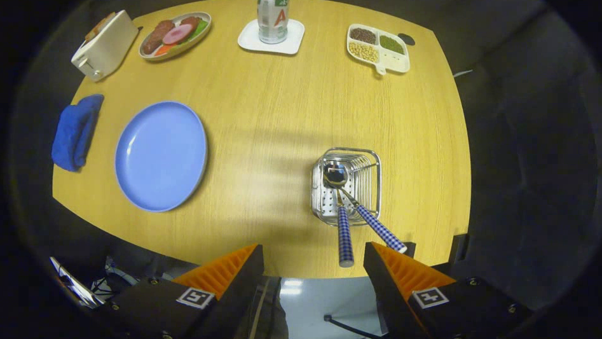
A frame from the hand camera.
Which is farther away in this picture, point (x=444, y=90) or the table at (x=262, y=121)?

point (x=444, y=90)

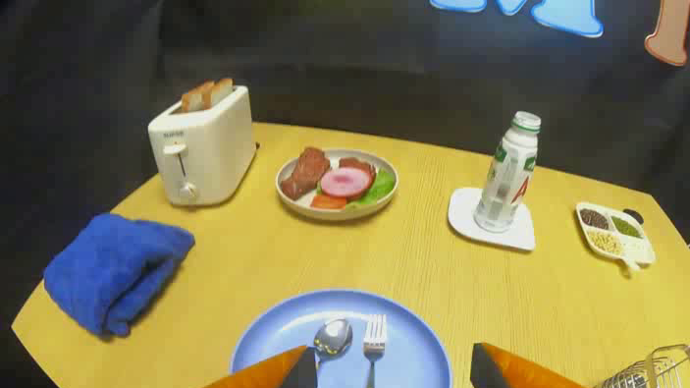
Which is farther away in this picture, the spoon at (x=333, y=338) or point (x=329, y=3)?

point (x=329, y=3)

